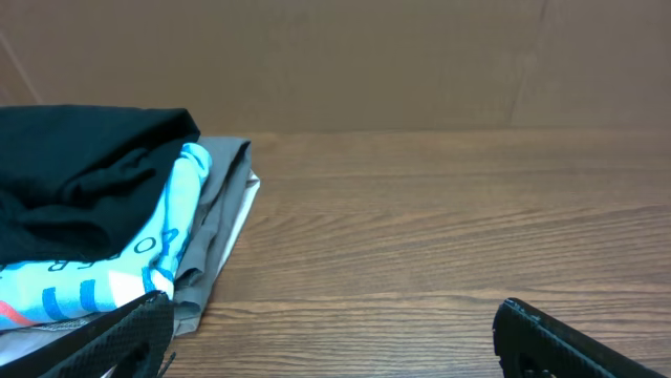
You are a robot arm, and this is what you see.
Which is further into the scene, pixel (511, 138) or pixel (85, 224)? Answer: Pixel (511, 138).
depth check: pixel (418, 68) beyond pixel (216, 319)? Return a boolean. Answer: True
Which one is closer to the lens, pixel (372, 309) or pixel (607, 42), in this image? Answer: Pixel (372, 309).
